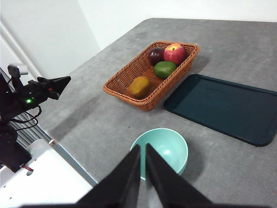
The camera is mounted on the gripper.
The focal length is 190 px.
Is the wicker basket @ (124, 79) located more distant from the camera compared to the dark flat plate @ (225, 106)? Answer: Yes.
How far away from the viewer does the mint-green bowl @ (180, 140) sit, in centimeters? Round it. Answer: Looks like 40 centimeters.
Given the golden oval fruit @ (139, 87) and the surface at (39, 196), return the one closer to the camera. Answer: The surface at (39, 196) is closer.
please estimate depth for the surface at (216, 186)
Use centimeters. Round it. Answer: 36 centimeters from the camera.
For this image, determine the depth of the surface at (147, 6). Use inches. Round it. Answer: About 41 inches from the camera.
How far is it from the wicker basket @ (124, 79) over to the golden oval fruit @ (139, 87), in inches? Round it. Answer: The distance is about 4 inches.
